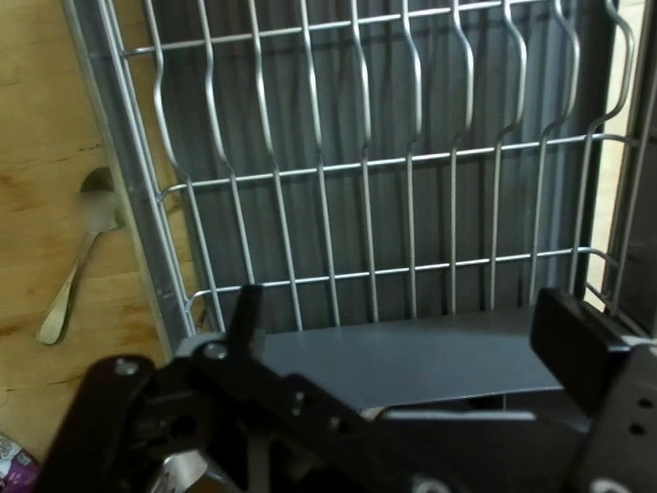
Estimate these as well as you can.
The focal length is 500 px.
[request] What distance is the surface at (433, 260) from the camera at? Measure in centimeters.
[reply] 38.9cm
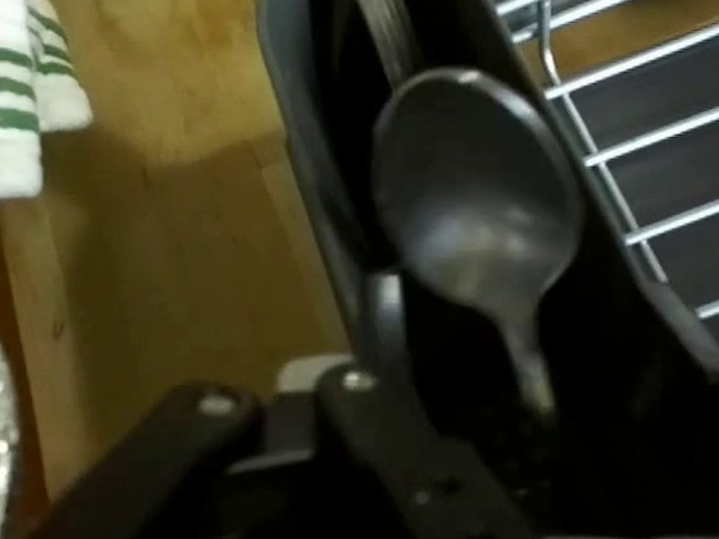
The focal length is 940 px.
[request] What distance is the surface at (103, 318) from the camera at? Measure in centimeters.
[reply] 38.4cm
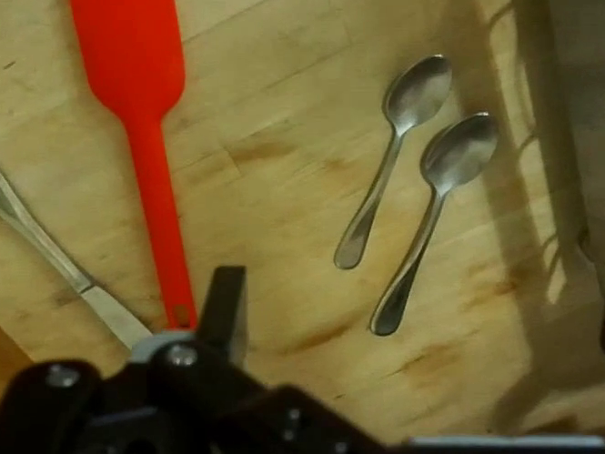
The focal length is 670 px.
[request] What distance is the surface at (448, 242) from the camera at? Measure in centimeters.
[reply] 48.1cm
